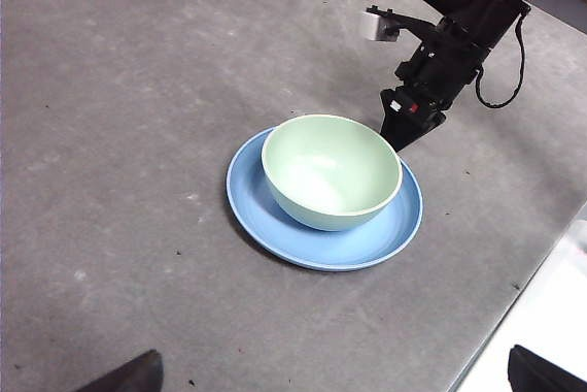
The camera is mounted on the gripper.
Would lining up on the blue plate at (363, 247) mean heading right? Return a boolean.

true

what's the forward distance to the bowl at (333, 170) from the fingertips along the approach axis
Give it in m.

about 0.404 metres

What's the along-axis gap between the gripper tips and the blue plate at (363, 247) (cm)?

about 32.4 centimetres

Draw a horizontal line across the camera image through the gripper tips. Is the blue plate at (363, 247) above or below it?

above

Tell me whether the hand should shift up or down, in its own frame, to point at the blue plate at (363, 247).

down

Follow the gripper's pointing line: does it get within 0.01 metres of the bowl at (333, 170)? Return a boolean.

false

